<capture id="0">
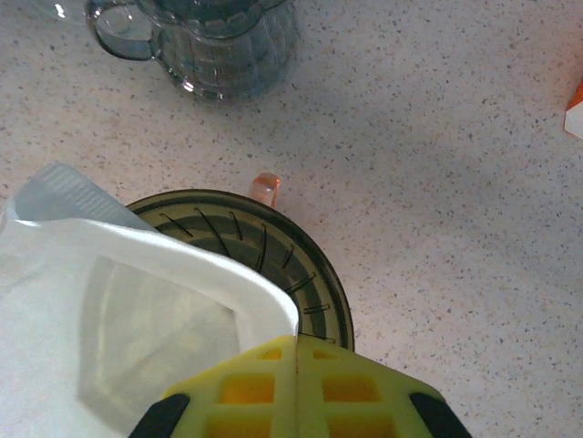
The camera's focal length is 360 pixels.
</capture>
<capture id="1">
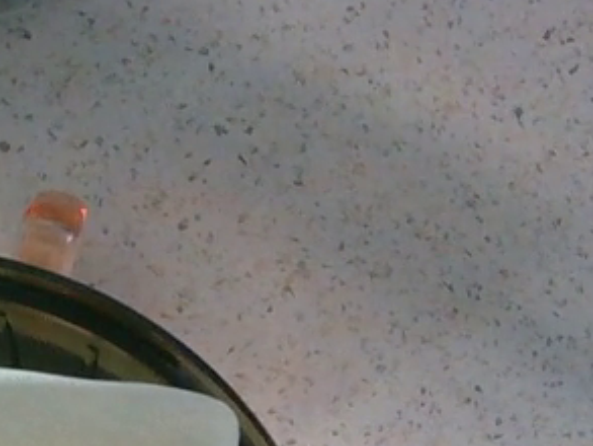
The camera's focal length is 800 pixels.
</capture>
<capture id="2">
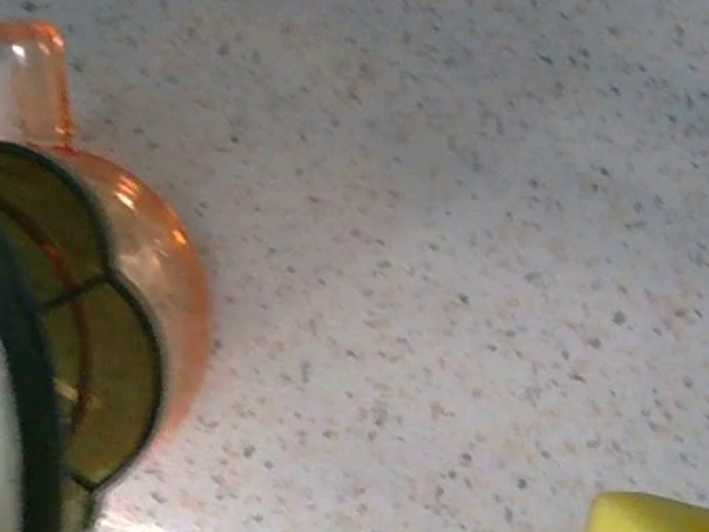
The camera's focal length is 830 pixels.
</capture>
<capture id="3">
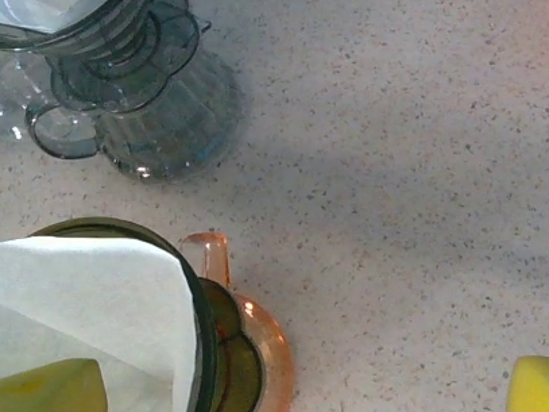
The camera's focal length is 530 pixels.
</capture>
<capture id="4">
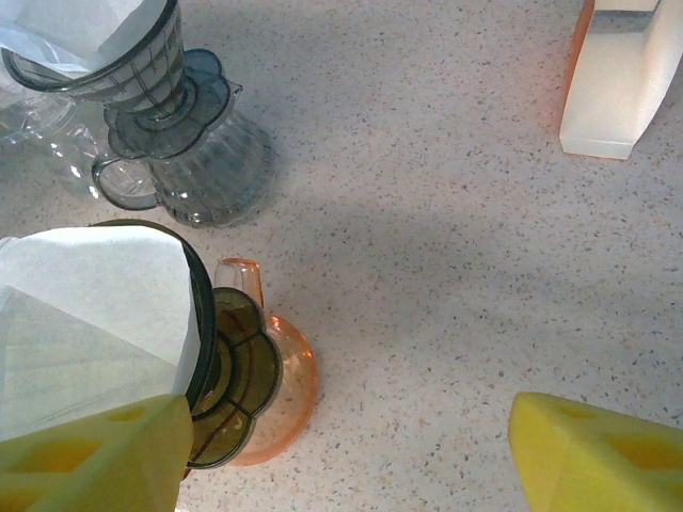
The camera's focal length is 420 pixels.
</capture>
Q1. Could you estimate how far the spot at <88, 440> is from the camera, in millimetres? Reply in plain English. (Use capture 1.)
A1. Seen from the camera, the spot at <88, 440> lies at a depth of 90 millimetres.

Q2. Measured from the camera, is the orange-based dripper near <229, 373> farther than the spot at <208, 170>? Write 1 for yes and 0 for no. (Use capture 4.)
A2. 0

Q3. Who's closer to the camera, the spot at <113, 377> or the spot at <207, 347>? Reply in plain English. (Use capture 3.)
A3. From the camera's viewpoint, the closer of the spot at <113, 377> and the spot at <207, 347> is the spot at <207, 347>.

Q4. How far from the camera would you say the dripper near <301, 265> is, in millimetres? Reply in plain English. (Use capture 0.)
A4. Judging by eye, the dripper near <301, 265> is 127 millimetres from the camera.

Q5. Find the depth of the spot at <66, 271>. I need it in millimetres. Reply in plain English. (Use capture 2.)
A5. The spot at <66, 271> lies at roughly 154 millimetres from the camera.

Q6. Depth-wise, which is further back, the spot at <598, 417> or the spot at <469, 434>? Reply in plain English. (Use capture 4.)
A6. Depth comparison of the spot at <598, 417> and the spot at <469, 434>: the farther is the spot at <469, 434>.

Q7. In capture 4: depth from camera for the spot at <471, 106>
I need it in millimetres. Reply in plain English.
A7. The distance from the camera to the spot at <471, 106> is 358 millimetres.

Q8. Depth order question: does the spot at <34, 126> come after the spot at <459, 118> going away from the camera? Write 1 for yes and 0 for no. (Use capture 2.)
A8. 0

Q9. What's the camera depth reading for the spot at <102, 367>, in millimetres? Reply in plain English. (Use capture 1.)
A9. In camera coordinates, the spot at <102, 367> has a depth of 97 millimetres.

